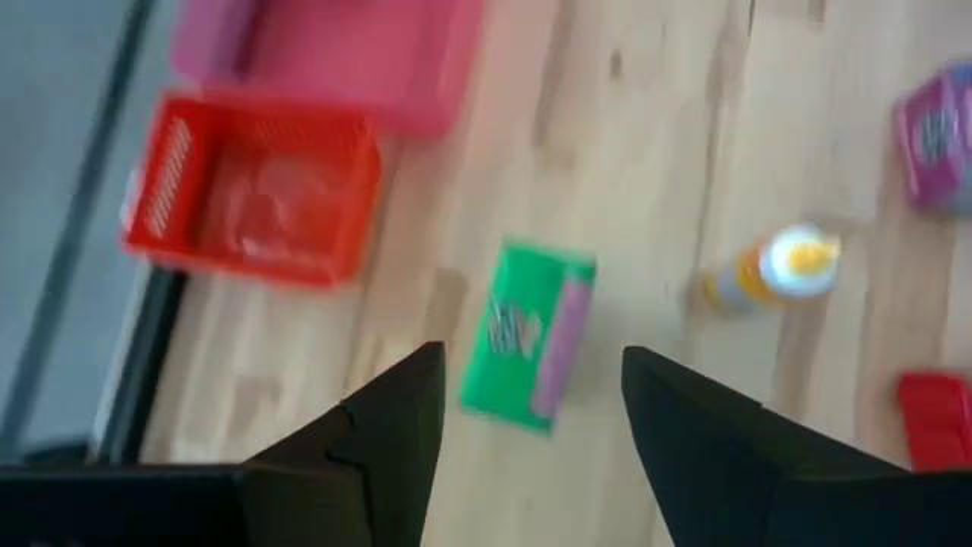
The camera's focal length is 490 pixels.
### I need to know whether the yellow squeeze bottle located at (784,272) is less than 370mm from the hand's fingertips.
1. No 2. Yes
2

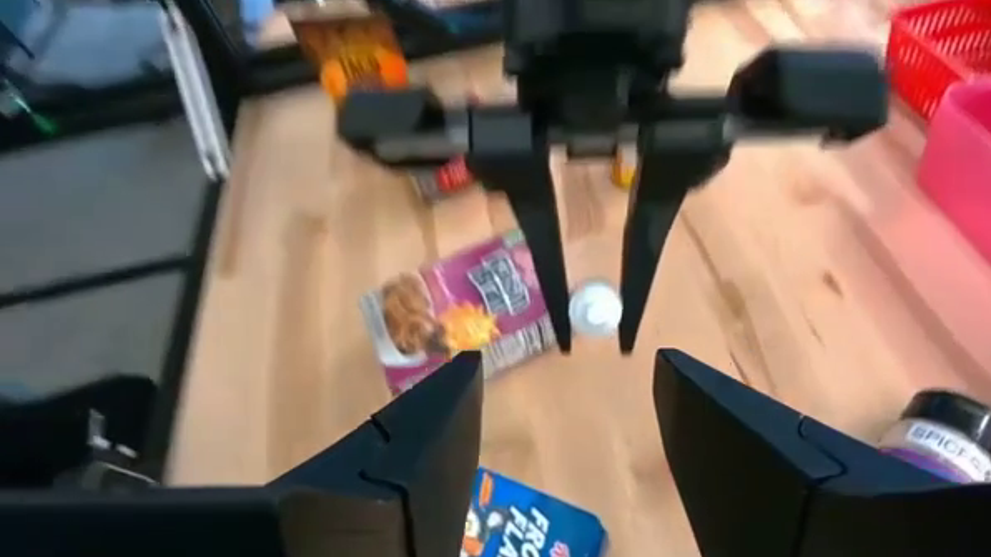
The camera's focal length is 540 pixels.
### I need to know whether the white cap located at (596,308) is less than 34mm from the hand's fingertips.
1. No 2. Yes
1

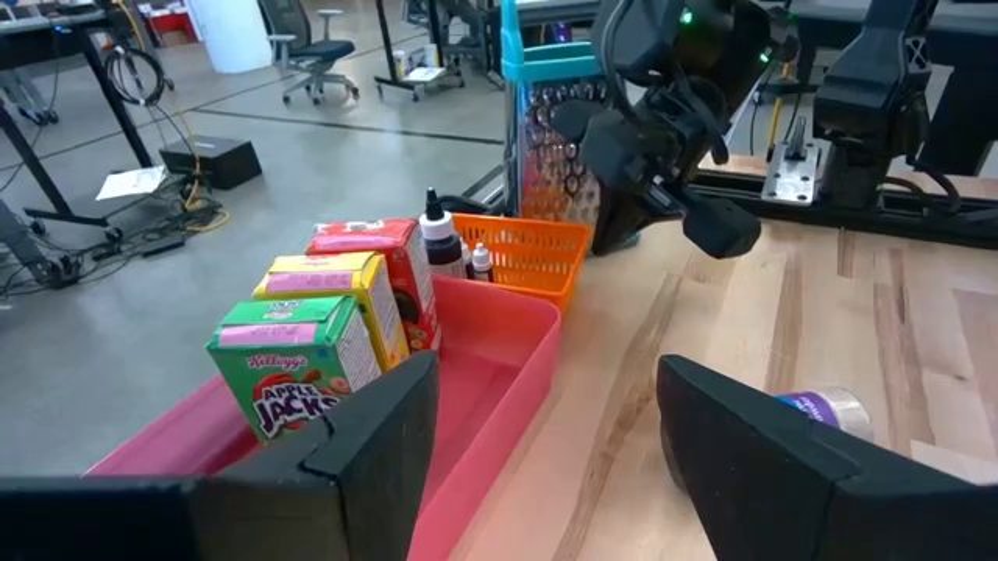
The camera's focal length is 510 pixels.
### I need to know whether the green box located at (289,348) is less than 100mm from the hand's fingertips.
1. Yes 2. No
2

